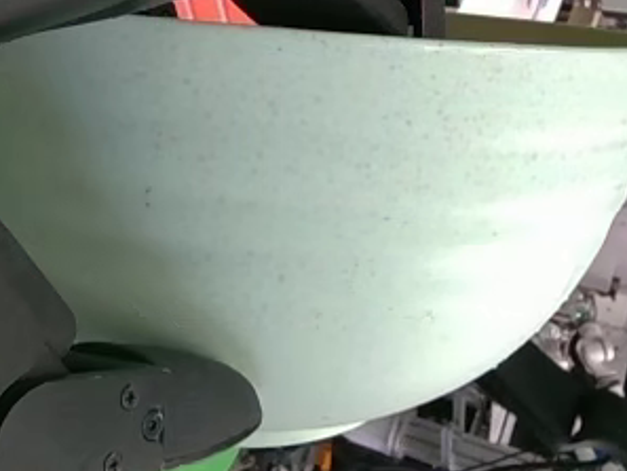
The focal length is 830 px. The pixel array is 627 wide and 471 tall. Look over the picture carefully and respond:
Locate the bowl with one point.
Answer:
(275, 201)

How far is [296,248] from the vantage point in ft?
0.39

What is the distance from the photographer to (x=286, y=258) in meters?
0.12

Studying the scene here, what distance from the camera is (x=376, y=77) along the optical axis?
0.340ft

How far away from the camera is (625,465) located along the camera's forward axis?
5.913 feet

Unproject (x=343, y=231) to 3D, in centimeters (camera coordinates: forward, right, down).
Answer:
(11.8, 0.4, -0.1)

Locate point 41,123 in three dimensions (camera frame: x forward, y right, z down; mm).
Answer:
(110, -36, -15)

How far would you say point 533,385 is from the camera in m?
1.89

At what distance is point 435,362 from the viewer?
0.14m

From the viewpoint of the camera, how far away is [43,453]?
0.327ft

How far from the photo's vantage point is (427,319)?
0.13 m
